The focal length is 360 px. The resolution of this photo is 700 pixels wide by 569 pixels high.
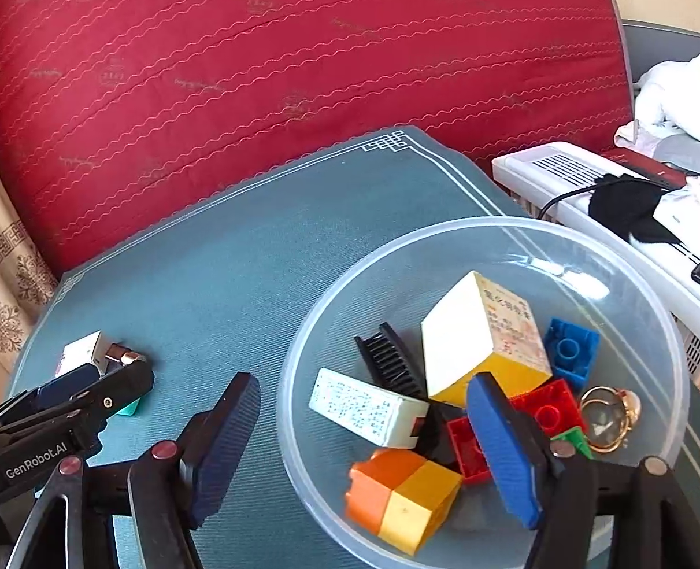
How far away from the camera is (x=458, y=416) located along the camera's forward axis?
16.7 centimetres

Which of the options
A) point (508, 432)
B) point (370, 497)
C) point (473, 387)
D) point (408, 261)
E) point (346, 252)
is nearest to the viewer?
point (508, 432)

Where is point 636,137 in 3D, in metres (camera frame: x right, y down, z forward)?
(0.790, -0.412, 0.684)

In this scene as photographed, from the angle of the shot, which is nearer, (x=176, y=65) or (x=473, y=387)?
(x=473, y=387)

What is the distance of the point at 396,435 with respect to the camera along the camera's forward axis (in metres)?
0.146

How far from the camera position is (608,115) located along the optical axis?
0.695 meters

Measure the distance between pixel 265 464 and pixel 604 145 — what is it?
41.29 inches

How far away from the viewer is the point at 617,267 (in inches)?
6.75

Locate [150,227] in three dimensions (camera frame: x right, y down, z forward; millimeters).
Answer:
(-375, -106, 587)

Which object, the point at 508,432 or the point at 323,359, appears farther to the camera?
the point at 323,359

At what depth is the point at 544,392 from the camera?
14.8 cm

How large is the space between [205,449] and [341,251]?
10.69 inches

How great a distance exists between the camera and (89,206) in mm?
597

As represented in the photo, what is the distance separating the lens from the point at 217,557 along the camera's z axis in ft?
0.492

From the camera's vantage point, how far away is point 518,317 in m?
0.159

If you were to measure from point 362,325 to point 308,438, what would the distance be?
9.0 cm

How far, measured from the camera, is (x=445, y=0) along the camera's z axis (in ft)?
1.725

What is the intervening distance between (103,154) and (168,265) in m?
0.367

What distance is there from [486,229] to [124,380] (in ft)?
0.799

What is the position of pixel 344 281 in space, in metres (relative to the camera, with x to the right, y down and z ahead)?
(-0.004, -0.002, 0.238)

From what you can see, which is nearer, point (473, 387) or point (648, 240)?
point (473, 387)

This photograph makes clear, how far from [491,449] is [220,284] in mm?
326

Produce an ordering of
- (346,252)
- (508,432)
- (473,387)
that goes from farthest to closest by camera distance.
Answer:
1. (346,252)
2. (473,387)
3. (508,432)
